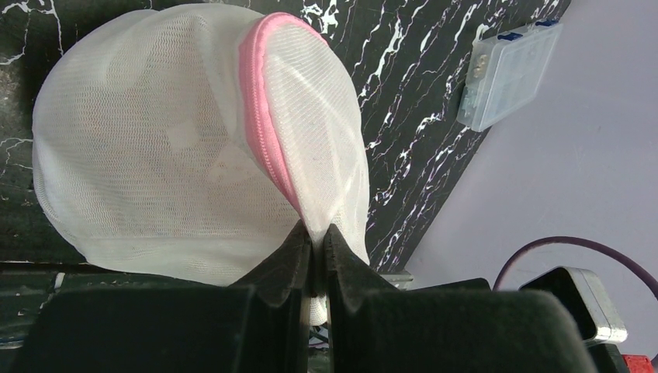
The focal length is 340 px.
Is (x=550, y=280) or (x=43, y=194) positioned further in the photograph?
(x=550, y=280)

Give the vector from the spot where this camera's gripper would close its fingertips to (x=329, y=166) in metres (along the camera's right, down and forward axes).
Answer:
(0.005, -0.027, -0.016)

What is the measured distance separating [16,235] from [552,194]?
76.5cm

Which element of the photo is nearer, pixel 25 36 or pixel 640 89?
pixel 25 36

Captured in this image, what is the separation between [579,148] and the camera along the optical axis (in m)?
0.623

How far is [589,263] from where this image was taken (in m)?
0.579

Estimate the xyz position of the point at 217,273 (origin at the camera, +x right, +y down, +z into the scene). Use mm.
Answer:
(-52, 41, 165)

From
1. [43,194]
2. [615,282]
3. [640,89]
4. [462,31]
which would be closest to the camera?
[43,194]

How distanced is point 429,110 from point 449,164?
0.566 ft

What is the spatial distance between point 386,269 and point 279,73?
604mm

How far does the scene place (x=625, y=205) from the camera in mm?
567

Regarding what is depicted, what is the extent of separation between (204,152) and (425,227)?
0.610m

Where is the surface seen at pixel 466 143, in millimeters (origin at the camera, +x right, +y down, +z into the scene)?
(273, -88, 634)

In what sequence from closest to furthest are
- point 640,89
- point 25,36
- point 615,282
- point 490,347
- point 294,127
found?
point 490,347 → point 294,127 → point 25,36 → point 615,282 → point 640,89

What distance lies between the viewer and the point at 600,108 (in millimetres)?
617

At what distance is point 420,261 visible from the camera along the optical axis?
2.514ft

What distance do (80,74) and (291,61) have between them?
0.101 meters

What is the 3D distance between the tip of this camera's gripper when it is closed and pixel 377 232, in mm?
434

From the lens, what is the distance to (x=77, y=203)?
160mm

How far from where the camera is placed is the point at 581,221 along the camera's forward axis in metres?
0.598

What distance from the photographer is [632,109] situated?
58.8 centimetres

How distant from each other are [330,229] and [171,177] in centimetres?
8.3

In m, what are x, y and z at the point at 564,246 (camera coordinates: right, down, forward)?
(0.442, 0.104, 0.606)

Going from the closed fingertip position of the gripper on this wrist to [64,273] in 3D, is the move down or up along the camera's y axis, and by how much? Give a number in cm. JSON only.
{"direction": "down", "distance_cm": 4.9}

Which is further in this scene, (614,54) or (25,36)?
(614,54)

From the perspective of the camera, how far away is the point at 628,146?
1.907 feet

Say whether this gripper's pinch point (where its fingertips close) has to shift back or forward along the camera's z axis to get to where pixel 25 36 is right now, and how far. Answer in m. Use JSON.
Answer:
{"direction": "forward", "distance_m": 0.034}
